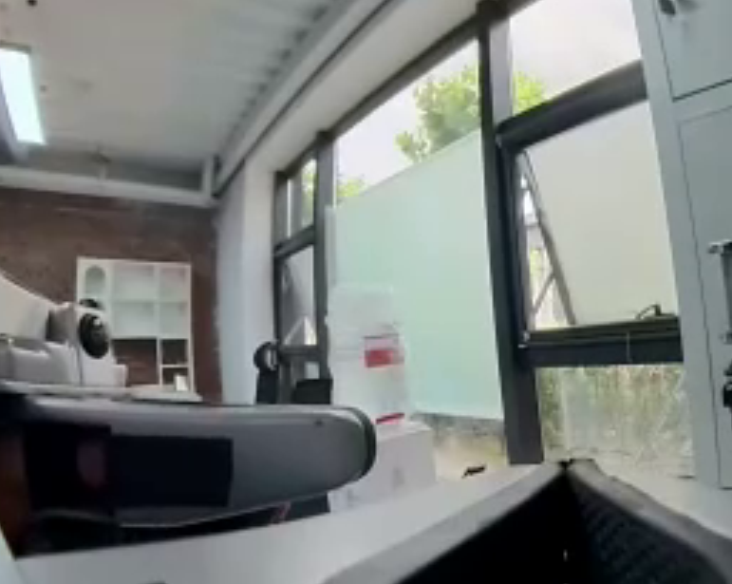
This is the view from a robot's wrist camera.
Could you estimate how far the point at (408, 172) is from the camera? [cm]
218.2 cm
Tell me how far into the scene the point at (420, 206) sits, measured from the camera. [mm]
2095 mm
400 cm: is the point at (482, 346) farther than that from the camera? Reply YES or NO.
NO
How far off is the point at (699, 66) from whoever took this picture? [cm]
32.9 cm
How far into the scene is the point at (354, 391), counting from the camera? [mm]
1439 mm
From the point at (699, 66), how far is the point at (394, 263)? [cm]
198.1 cm
